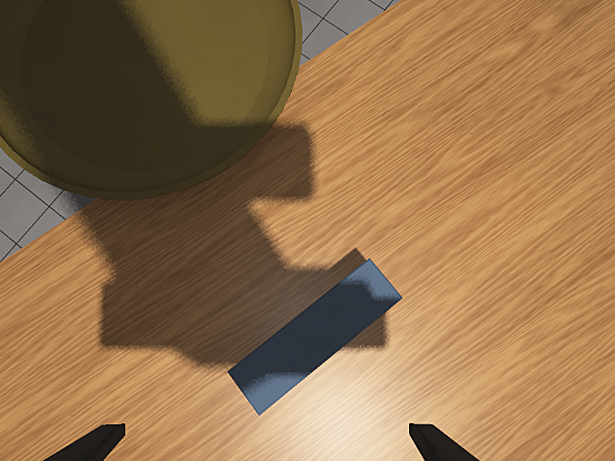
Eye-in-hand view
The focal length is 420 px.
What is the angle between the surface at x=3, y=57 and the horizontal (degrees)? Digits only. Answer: 28
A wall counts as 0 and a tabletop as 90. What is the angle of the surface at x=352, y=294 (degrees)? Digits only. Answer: 90
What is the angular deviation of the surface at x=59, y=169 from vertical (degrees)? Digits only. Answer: 56
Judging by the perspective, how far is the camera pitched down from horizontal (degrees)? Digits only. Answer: 78
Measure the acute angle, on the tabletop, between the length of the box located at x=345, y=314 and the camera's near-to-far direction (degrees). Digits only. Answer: 48
